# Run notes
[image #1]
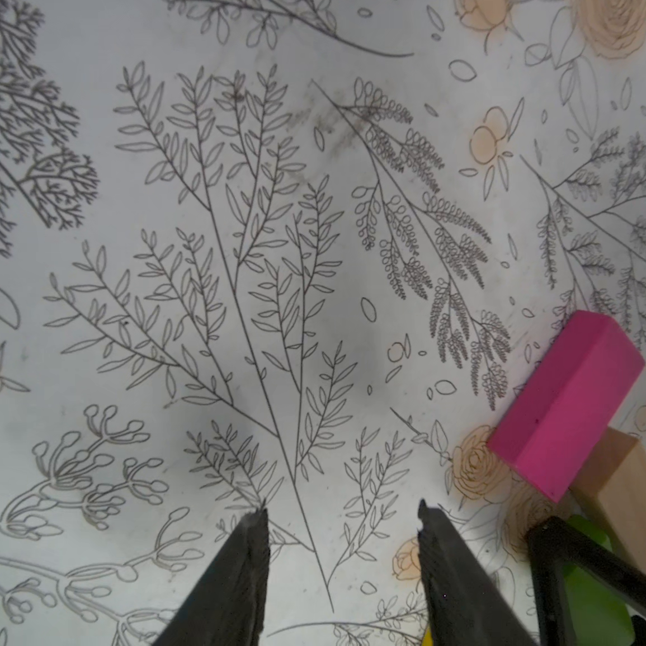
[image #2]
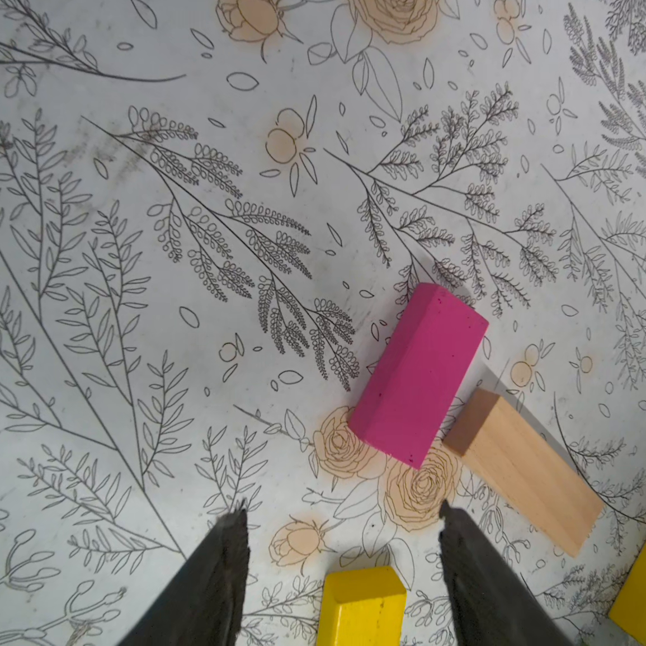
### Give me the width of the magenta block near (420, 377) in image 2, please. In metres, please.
0.032 metres

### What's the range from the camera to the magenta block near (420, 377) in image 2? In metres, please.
0.139 metres

